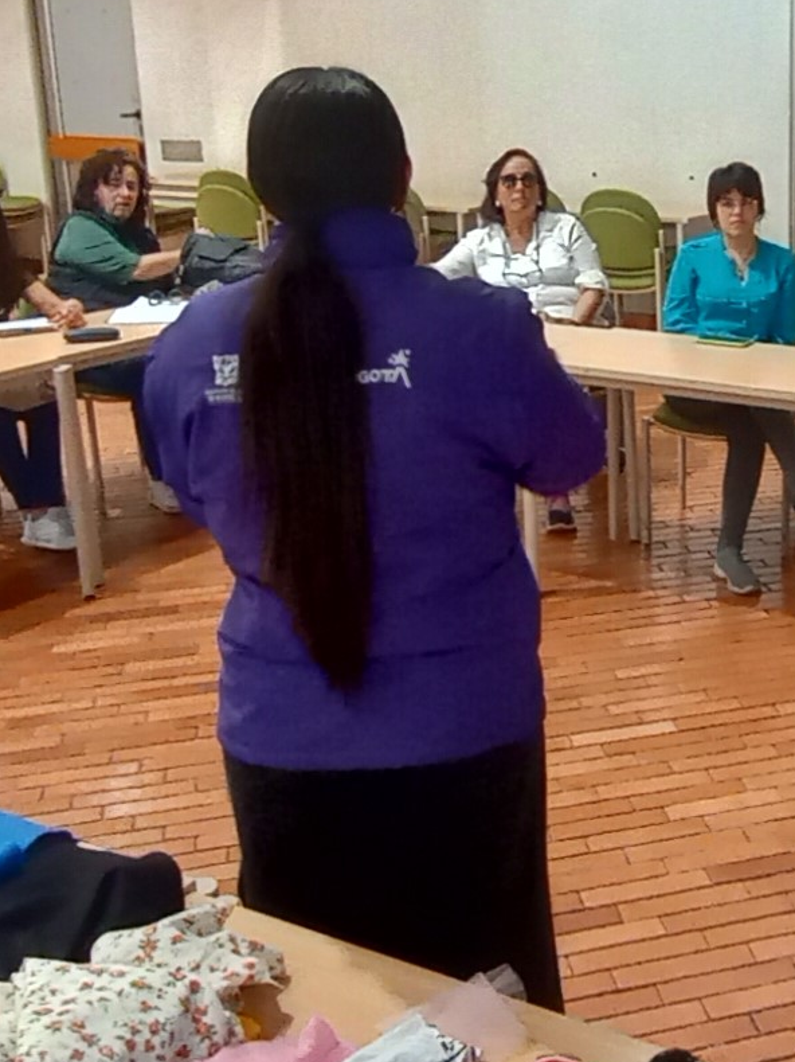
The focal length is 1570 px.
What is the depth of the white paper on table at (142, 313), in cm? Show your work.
Edges: (112, 311), (182, 310)
Actual size ~ 22.4 cm
Size in pixels = sqrt((182 - 112)**2 + (311 - 310)**2) = 70 px
Distance = focal length * actual size / size in pixels = 1570 * 22.4 / 70 = 502.4 cm
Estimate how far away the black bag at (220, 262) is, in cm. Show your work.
Edges: (180, 262), (263, 262)
Actual size ~ 27.9 cm
Size in pixels = 263 - 180 = 83 px
Distance = focal length * actual size / size in pixels = 1570 * 27.9 / 83 = 527.7 cm
